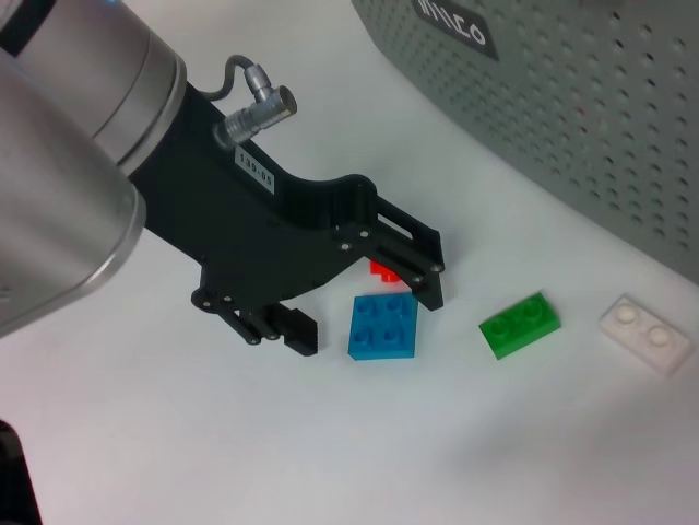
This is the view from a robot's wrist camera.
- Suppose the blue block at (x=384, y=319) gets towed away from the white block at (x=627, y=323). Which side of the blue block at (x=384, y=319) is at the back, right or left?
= right
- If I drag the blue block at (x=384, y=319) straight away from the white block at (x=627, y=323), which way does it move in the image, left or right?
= left
